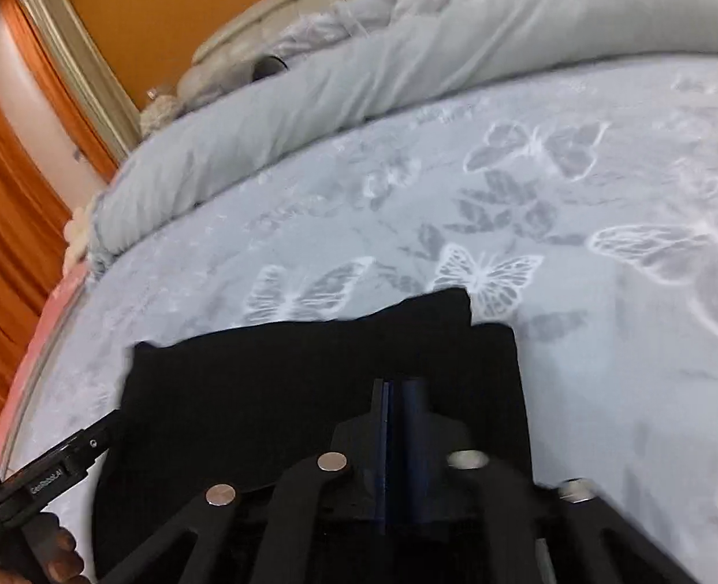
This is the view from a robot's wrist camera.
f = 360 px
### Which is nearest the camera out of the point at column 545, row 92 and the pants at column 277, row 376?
The pants at column 277, row 376.

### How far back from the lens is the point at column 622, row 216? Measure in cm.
19 cm.

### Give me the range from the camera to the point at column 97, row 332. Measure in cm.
57 cm.

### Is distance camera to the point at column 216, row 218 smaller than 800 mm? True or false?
True.

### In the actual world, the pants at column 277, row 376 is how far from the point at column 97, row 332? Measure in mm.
613 mm.

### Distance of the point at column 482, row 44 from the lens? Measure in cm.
42 cm.

